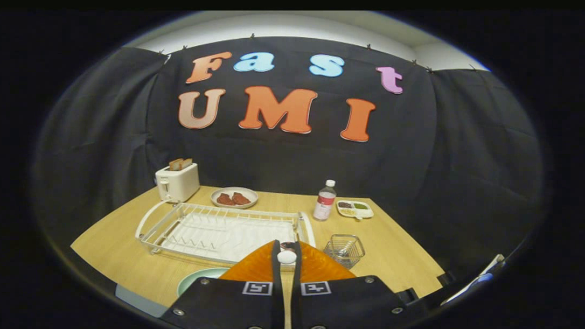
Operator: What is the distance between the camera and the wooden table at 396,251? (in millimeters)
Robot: 425 mm
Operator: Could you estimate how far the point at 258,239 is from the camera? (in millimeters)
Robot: 464 mm
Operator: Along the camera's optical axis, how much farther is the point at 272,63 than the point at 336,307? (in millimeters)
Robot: 740 mm
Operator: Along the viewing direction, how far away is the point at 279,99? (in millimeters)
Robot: 837 mm
